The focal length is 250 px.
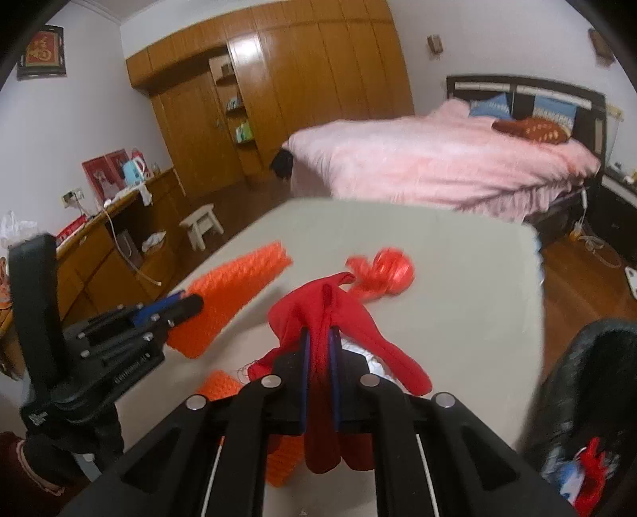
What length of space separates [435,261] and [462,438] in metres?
0.294

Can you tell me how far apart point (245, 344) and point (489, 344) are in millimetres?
272

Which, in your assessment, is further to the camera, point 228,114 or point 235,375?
point 228,114

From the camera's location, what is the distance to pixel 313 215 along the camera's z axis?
20.40 inches

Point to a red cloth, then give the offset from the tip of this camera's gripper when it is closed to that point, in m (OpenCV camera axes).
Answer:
(330, 306), offset (0.005, -0.019, -0.006)

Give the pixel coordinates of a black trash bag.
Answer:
(589, 377)

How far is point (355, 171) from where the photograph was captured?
0.665 metres

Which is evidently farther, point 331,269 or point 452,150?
point 452,150

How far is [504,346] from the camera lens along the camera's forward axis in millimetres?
185

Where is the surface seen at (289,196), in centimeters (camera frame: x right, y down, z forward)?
(-29.4, -74.6, 235.7)

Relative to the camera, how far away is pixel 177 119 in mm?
2643

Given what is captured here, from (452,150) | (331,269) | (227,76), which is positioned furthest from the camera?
(227,76)

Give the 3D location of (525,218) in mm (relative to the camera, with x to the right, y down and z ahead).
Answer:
(851, -218, 723)

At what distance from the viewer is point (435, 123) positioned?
145.6 centimetres

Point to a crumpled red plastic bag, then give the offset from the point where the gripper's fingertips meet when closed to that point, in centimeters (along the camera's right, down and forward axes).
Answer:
(382, 271), offset (7.1, -3.7, 14.4)

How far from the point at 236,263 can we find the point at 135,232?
161.6 centimetres

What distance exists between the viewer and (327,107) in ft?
8.764

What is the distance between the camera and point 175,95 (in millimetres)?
2423

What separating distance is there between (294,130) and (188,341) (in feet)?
10.415

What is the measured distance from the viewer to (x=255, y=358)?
254 mm
